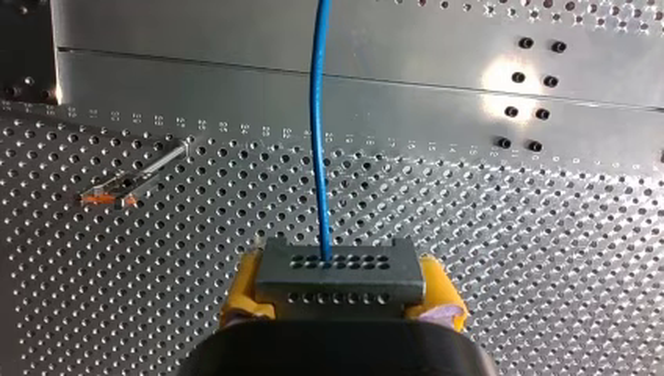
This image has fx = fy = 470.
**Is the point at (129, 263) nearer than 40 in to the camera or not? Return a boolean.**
true

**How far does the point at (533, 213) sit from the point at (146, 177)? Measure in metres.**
0.362 m

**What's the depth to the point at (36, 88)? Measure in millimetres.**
427 mm

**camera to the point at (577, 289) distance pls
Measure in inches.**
19.7 in

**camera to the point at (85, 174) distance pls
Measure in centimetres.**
45.8 cm

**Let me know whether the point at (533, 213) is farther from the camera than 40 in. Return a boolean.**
false

